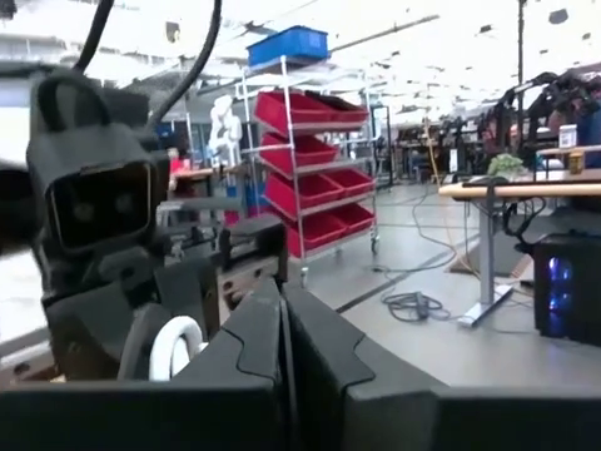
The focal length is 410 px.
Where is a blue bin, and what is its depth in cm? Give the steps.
Position in the image: (297, 43)
Opposite edges: (248, 48), (327, 43)
Size in pixels = √((327 − 248)² + (48 − 43)²) = 79 px
Actual size ≈ 60.4 cm
Distance = focal length × actual size / size in pixels = 410 × 60.4 / 79 = 313.5 cm
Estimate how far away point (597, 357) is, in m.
1.773
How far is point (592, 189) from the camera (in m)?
1.678
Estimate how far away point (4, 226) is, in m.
0.250
